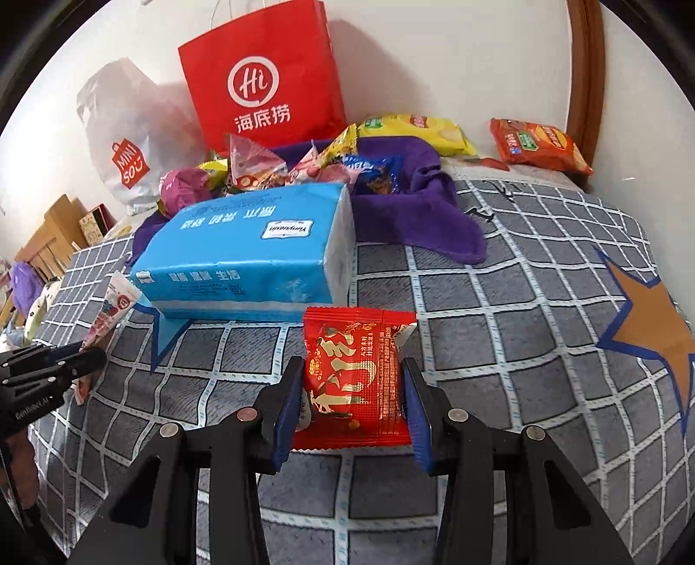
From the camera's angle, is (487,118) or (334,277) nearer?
(334,277)

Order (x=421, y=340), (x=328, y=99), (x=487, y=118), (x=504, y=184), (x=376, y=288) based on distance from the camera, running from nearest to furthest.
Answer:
(x=421, y=340) → (x=376, y=288) → (x=504, y=184) → (x=328, y=99) → (x=487, y=118)

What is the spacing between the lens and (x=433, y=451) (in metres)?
0.063

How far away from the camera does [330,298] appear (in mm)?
140

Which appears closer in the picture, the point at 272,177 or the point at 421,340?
the point at 421,340

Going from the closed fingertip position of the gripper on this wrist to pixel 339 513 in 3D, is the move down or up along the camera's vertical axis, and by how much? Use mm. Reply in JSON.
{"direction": "down", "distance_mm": 55}

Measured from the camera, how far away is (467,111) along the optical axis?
368mm

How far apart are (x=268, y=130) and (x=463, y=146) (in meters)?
0.290

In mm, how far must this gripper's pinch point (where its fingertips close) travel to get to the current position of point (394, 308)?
51

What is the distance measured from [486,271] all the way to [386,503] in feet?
0.521

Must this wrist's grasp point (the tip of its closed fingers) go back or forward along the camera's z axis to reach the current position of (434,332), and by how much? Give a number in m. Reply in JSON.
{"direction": "forward", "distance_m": 0.019}

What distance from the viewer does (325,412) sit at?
0.094 metres

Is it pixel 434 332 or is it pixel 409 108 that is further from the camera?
pixel 409 108

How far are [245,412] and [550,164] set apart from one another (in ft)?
1.666

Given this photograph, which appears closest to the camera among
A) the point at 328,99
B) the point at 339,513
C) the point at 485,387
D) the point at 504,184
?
the point at 339,513

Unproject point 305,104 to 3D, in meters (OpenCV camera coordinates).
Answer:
(-0.067, -0.267, 0.300)

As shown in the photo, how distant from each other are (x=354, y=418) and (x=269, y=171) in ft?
0.858

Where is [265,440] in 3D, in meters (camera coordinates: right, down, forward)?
(-0.026, 0.042, 0.067)

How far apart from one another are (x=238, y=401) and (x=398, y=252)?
0.150 meters

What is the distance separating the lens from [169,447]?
0.175 feet

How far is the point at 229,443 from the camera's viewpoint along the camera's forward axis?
0.199 ft

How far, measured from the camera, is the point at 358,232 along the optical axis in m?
0.208

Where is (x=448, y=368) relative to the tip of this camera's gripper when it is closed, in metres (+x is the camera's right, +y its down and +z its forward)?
(0.050, 0.002, 0.003)

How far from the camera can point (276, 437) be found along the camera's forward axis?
0.224 ft

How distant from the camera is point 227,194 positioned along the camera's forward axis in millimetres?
270

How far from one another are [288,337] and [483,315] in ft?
0.393

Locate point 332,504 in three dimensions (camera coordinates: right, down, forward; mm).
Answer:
(-9, 89, 89)
